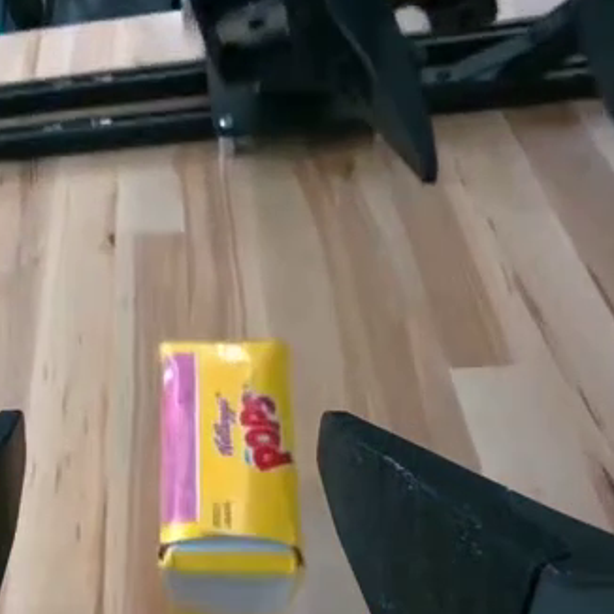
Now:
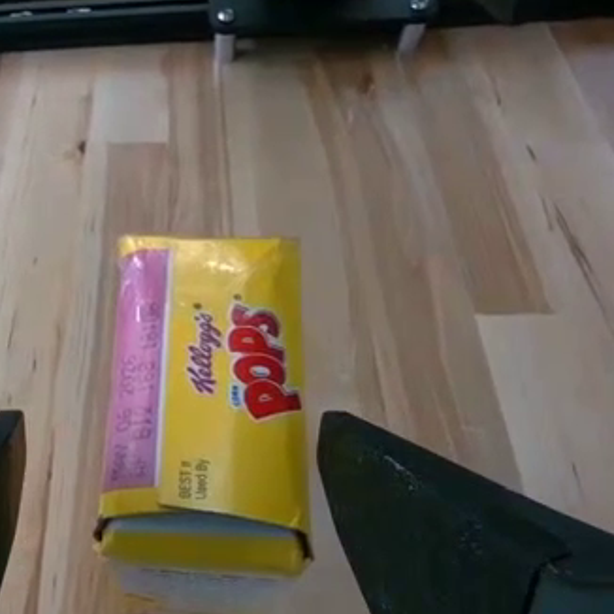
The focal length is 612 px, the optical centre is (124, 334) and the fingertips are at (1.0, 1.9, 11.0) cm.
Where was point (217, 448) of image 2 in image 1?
[237, 492]
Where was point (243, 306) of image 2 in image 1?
[250, 392]
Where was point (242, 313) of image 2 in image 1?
[249, 397]
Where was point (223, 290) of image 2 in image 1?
[235, 382]
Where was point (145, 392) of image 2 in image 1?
[186, 455]
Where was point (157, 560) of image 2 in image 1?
[201, 572]
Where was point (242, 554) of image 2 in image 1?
[257, 564]
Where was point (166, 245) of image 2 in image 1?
[192, 350]
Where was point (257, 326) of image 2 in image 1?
[259, 406]
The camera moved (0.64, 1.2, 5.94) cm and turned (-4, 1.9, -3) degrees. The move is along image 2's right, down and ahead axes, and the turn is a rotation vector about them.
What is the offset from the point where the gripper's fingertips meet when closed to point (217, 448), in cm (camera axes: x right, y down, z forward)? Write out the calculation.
Match in image 1: (237, 492)
Lens distortion: small, but the parallax is too slight for a reliable depth
Depth ≈ 10.9 cm
Right of the camera = (x - centre x) * depth / focal length = (217 - 124) * 10.9 / 612 = 1.7 cm
Down from the camera = (y - centre y) * depth / focal length = (448 - 334) * 10.9 / 612 = 2.0 cm
Offset = (right, down, depth) - fingertips = (1.7, 2.0, 10.9) - (1.0, 1.9, 11.0) = (0.7, 0.1, -0.1) cm
Between the fingers? yes
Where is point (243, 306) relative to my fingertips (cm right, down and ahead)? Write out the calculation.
Match in image 1: (250, 392)
Lens distortion: small
Without the rotation = (250, 392) rotated by (4, -1.9, 3) degrees = (226, 355)
Disparity in y = 355 - 306 = 49 px
Pixels from centre = 355 - 334 = 21 px
Depth = (focal length * move down - pixels from centre * move ahead) / disparity = (612 * 1.2 - 21 * 5.94) / 49 = (734.4 - 124.74) / 49 = 609.66 / 49 = 12.4 cm
Right of the camera = (x - centre x) * depth / focal length = (243 - 124) * 12.4 / 612 = 2.4 cm
Down from the camera = (y - centre y) * depth / focal length = (306 - 334) * 12.4 / 612 = -0.6 cm
Offset = (right, down, depth) - fingertips = (2.4, -0.6, 12.4) - (1.0, 1.9, 11.0) = (1.4, -2.5, 1.4) cm
Between the fingers? no
